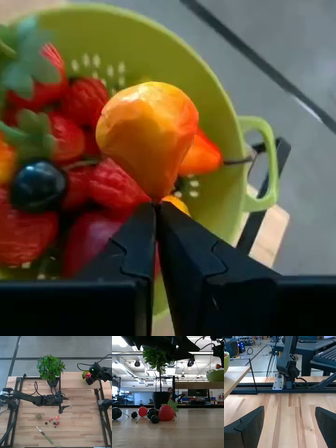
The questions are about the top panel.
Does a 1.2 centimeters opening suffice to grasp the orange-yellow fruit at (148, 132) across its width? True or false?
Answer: false
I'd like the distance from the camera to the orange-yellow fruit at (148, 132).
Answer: The depth is 9.1 centimeters.
